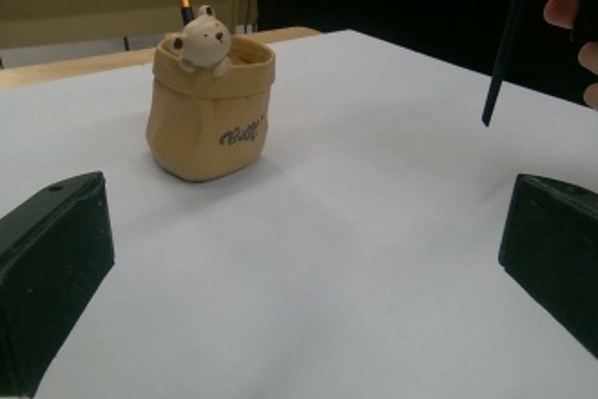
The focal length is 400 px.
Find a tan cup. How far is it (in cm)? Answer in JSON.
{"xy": [207, 122], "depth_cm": 23.6}
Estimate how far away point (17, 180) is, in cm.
23.9
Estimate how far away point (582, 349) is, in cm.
19.0
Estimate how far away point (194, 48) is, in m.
0.21
